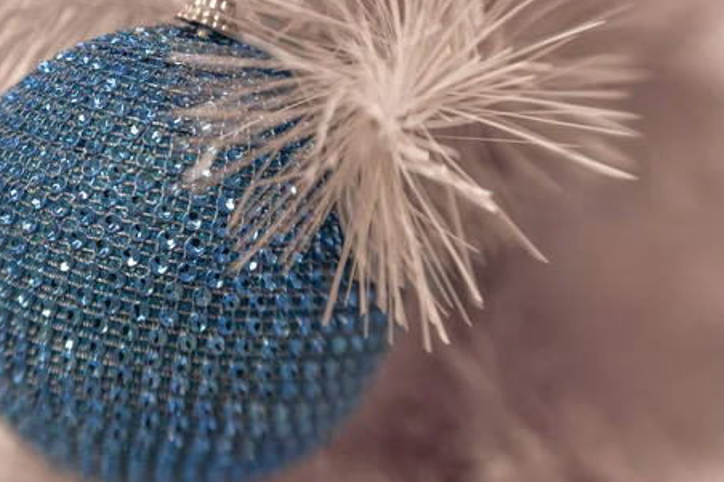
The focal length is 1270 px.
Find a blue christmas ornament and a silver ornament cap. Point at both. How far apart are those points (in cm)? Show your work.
Blue christmas ornament: at (138, 282), depth ≈ 20.7 cm
Silver ornament cap: at (210, 10), depth ≈ 22.4 cm
Gap in the image plane ≈ 4.7 cm
Depth gap = 22.4 - 20.7 = 1.7 cm
Distance = sqrt(gap in the image plane^2 + depth gap^2) = sqrt(4.7^2 + 1.7^2) = 5.0 cm
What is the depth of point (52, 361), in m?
0.212
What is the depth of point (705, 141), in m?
0.231
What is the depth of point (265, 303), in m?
0.208
